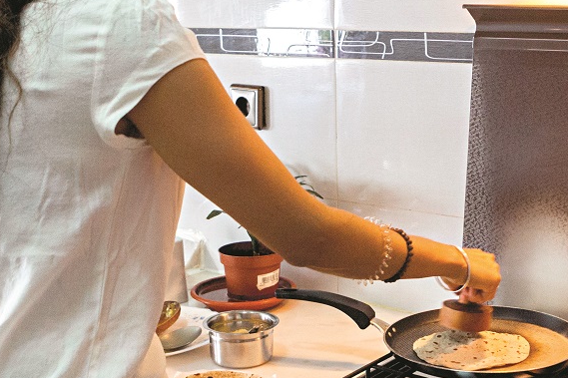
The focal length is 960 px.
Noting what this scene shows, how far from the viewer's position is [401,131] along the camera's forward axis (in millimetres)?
1660

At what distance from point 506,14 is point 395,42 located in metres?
0.23

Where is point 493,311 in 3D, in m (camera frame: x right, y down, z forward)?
(0.32, 0.19, 1.46)

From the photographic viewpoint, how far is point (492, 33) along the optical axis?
1497mm

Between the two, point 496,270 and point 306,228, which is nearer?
point 306,228

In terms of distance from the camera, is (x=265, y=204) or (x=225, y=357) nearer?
(x=265, y=204)

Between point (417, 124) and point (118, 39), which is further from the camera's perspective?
point (417, 124)

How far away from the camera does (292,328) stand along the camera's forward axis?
1.66 metres

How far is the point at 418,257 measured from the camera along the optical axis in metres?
1.21

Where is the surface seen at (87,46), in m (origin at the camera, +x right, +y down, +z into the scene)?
(-0.19, -0.14, 0.97)

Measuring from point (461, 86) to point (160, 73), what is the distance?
73cm

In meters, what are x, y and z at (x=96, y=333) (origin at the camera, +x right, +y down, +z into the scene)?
(-0.20, 0.16, 1.09)

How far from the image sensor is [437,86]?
5.24 feet

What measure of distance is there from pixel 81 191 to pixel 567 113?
0.77 metres

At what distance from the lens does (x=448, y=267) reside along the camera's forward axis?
125 centimetres

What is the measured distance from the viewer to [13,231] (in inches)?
41.2

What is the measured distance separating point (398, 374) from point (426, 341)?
6 cm

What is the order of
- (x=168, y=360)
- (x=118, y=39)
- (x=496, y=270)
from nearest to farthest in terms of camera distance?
(x=118, y=39), (x=496, y=270), (x=168, y=360)

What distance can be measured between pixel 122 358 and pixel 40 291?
4.7 inches

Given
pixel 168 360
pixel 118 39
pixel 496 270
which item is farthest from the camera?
pixel 168 360

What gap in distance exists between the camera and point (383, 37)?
166cm

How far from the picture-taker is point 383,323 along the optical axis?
166cm

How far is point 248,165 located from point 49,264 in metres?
0.24
